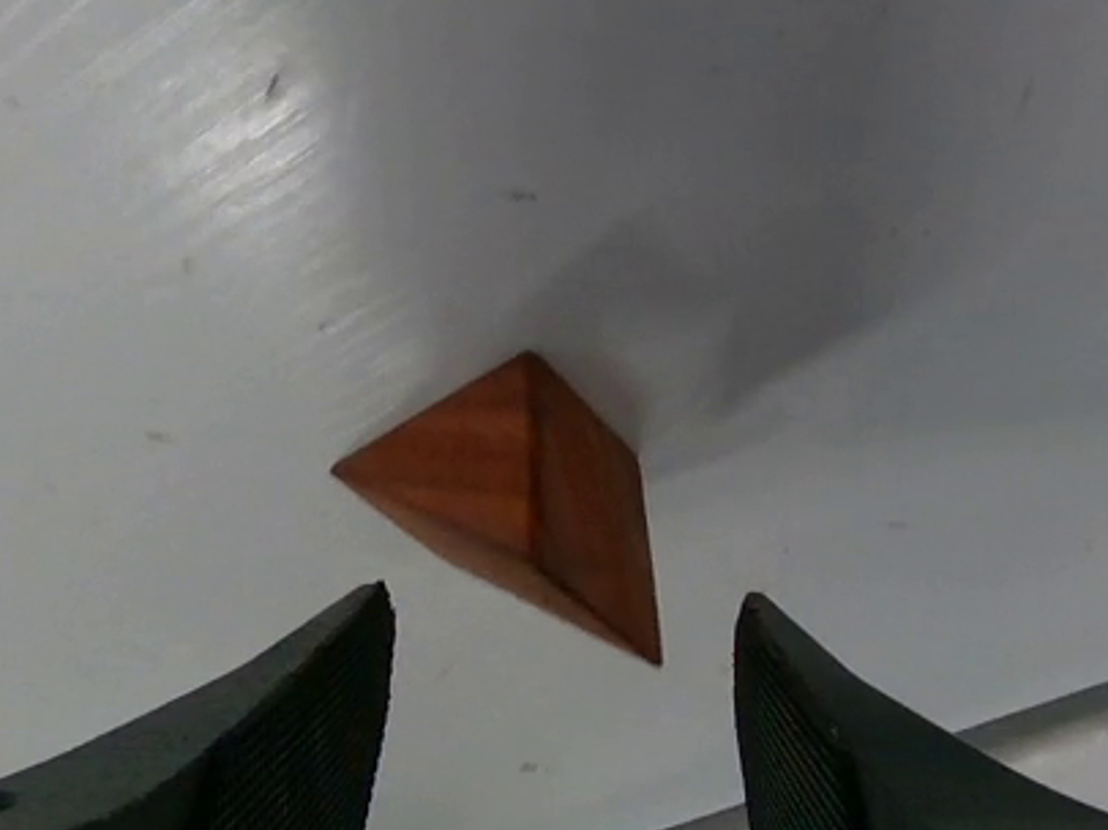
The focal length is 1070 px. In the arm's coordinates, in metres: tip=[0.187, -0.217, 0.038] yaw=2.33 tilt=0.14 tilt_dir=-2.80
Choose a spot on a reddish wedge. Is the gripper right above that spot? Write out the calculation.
Reddish wedge: at (522, 495)
Going straight down, the gripper lands at: (556, 600)
Gap right in the image: about -0.004 m
Gap up in the image: about 0.018 m
Image right, in the arm's axes = (cos(yaw), sin(yaw)) = (cos(2.33), sin(2.33)) = (-0.688, 0.725)
Image up, in the arm's axes = (-sin(yaw), cos(yaw)) = (-0.725, -0.688)
Move = gap right * image right + gap up * image up = -0.004 * (-0.688, 0.725) + 0.018 * (-0.725, -0.688) = (-0.010, -0.015) m
Target = tip + move = (0.187, -0.217) + (-0.010, -0.015) = (0.177, -0.232) m
Length of the move = sqrt((-0.010)^2 + (-0.015)^2) = 0.018 m
Lined up (within 0.02 m)? 0.018 < 0.02, so yes
